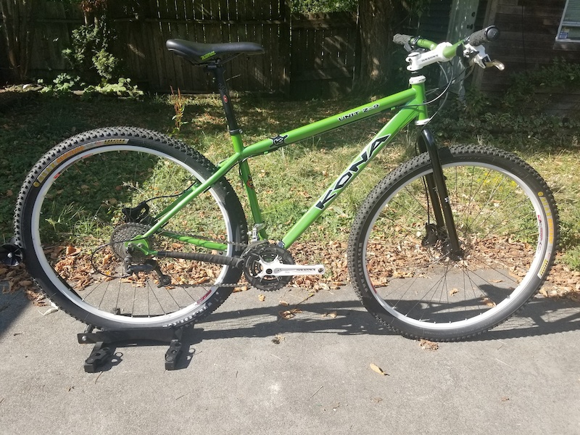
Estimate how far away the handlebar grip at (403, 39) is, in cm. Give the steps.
Edge pixels: (392, 38), (410, 40)
True size ~ 6.2 cm
Size in pixels = sqrt((410 - 392)**2 + (40 - 38)**2) = 18 px
Focal length ~ 440 px
Distance from the camera = focal length * true size / size in pixels = 440 * 6.2 / 18 = 151.6 cm
